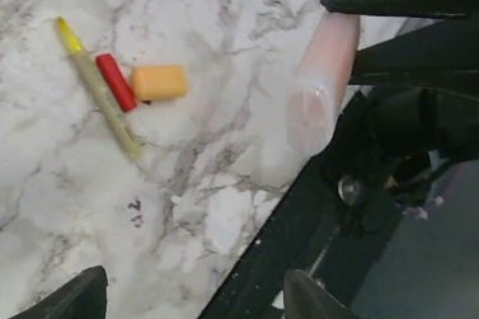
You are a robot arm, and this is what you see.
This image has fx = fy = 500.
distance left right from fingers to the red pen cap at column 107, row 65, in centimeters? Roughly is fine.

7 to the left

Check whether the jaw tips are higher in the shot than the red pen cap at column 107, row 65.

no

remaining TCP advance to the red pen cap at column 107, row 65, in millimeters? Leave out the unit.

217

